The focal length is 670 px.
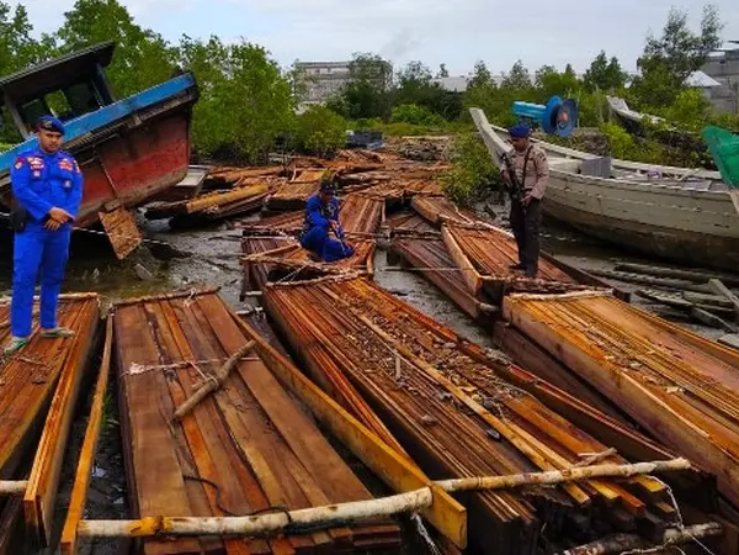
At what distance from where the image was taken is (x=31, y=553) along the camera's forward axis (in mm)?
3284

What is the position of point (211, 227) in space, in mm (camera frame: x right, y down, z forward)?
(-3116, -981, 13066)

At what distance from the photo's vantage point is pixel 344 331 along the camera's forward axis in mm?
5508

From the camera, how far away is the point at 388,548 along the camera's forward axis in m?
2.71

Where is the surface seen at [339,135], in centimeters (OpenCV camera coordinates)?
(-107, -499, 2351)

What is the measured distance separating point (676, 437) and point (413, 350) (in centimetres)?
187

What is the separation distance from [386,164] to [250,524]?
19.2 meters

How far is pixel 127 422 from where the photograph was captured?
3.87 m

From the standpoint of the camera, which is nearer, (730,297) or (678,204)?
(730,297)

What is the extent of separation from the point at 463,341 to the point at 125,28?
18.9 metres

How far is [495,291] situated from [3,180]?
20.4ft

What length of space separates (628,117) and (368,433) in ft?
52.5

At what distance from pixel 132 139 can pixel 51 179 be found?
4.80 meters

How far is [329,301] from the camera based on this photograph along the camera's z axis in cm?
635

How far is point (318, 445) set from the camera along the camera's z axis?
349 centimetres

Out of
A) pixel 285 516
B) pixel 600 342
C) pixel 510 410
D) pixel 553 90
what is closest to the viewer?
pixel 285 516

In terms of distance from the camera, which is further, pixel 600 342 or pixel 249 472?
pixel 600 342

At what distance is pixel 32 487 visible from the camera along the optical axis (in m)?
2.92

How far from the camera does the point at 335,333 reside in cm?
546

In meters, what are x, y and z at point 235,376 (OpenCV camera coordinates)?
(-0.90, 0.66, 4.45)

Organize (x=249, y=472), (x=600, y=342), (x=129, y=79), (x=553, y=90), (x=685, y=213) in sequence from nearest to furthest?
(x=249, y=472) < (x=600, y=342) < (x=685, y=213) < (x=129, y=79) < (x=553, y=90)

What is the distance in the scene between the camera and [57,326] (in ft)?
17.6

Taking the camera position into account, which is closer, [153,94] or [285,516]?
[285,516]
